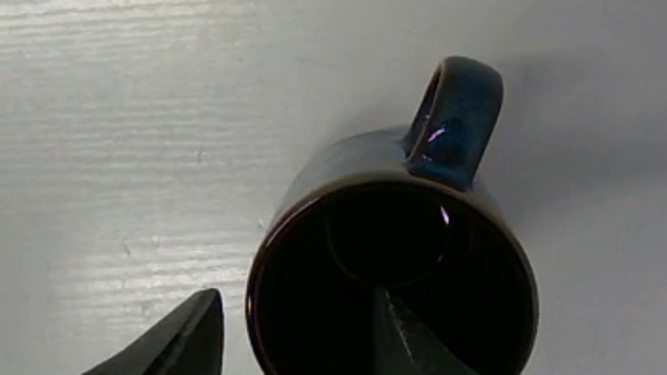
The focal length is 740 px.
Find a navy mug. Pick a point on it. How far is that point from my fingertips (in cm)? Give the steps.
Where the fingertips would meet: pixel (293, 310), depth ~ 14.9 cm
Navy mug: pixel (387, 211), depth ~ 22.6 cm
Forward = object depth - fingertip depth = 22.6 - 14.9 = 7.7 cm
Right of the fingertips ~ 2.6 cm
Down from the fingertips ~ -2.0 cm
Straight-line distance = sqrt(forward**2 + right**2 + down**2) = sqrt(7.7**2 + 2.6**2 + (-2.0)**2) = 8.4 cm
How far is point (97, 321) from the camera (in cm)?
25.6
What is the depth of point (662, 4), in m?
0.215
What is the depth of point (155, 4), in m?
0.227
